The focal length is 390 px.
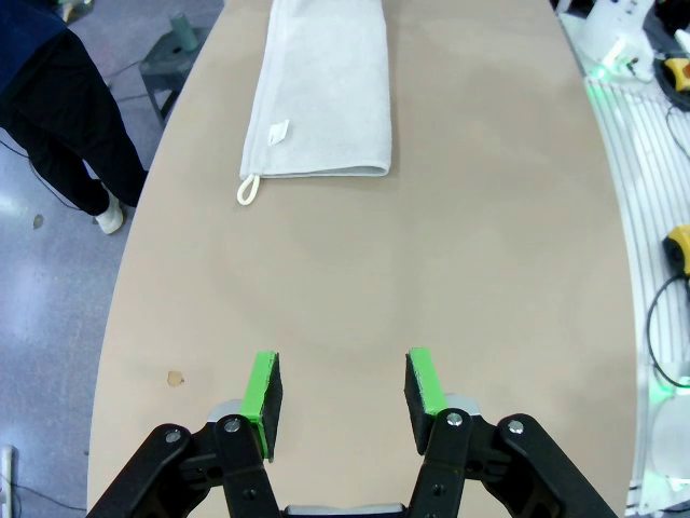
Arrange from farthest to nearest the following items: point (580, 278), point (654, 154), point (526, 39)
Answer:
point (654, 154) → point (526, 39) → point (580, 278)

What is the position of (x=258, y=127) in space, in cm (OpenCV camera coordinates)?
(-10.6, -17.2, 45.8)

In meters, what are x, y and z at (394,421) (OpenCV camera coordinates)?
(0.047, 0.144, 0.342)

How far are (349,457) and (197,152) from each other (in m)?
0.389

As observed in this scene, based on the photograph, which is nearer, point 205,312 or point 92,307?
point 205,312

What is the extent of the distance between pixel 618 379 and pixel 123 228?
65.25 inches

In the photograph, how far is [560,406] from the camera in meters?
0.335

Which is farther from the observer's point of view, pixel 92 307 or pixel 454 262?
pixel 92 307

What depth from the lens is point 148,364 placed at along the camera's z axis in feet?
1.211

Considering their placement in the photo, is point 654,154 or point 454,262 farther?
point 654,154

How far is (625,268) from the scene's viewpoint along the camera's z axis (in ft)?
1.237

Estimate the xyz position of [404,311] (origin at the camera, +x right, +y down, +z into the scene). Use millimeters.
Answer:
(60, 44, 377)

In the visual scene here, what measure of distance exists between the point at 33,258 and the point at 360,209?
1777 mm

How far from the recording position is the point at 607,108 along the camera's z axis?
62.6cm

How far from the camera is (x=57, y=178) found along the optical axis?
3.489ft

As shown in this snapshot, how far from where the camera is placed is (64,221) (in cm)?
147.2

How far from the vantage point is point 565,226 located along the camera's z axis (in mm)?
398

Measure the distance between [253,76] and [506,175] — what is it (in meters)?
0.361

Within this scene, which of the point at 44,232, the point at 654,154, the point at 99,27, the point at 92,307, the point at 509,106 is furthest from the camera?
the point at 99,27

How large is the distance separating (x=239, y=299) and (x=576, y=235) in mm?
379

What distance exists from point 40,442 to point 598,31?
2260 millimetres

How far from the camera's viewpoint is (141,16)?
1980mm

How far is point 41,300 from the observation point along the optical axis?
1352 millimetres
